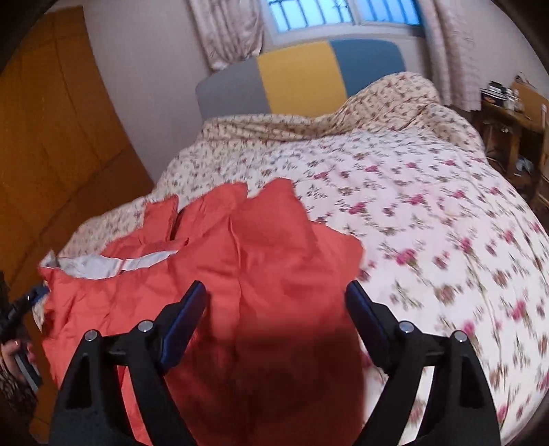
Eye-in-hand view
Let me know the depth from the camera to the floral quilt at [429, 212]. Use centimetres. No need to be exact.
25 centimeters
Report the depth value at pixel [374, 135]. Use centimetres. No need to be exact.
61 centimeters
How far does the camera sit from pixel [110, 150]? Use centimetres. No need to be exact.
126 centimeters
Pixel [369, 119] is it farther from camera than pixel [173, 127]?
No
